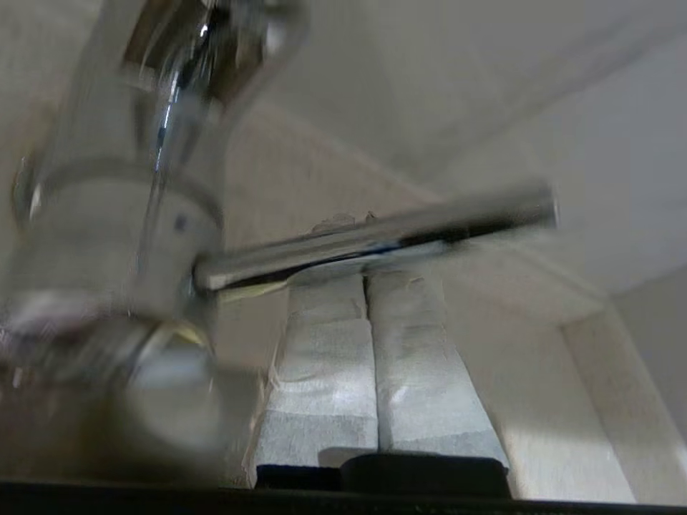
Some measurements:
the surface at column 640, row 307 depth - 445mm
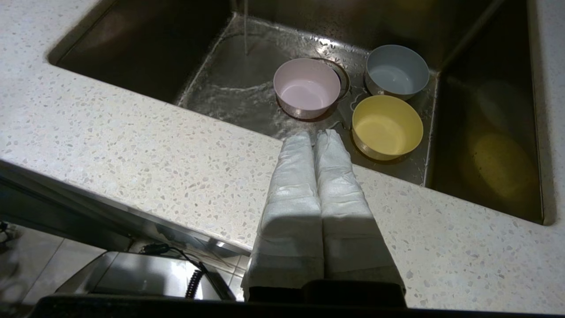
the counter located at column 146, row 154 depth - 245mm
